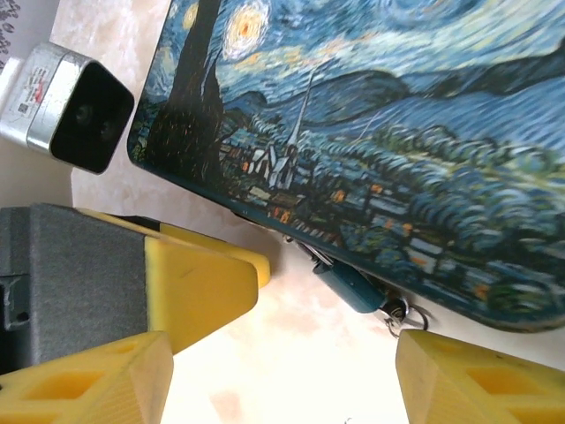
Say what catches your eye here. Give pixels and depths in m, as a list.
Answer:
- marbled table (291, 354): 0.176 m
- painted tin (397, 132): 0.081 m
- padlock (353, 284): 0.136 m

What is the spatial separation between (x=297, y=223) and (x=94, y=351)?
0.188 ft

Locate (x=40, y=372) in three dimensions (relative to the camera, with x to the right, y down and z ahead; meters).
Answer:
(-0.049, 0.032, 0.069)

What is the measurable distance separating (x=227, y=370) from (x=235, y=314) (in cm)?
11.0

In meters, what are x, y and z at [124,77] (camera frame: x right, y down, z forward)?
(-0.161, -0.140, 0.349)

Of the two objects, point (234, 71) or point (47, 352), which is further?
point (234, 71)

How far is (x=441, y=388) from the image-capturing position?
0.225ft

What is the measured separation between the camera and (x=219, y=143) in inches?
4.71

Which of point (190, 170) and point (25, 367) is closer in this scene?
point (25, 367)

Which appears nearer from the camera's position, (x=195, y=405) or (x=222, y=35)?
(x=222, y=35)

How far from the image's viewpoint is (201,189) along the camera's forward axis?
0.122 m

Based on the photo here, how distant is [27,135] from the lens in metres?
0.133

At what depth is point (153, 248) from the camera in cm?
9.2

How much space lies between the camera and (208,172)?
0.397 feet

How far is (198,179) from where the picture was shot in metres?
0.124

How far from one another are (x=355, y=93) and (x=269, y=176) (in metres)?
0.033

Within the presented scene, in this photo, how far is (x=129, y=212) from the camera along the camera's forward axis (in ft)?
0.978
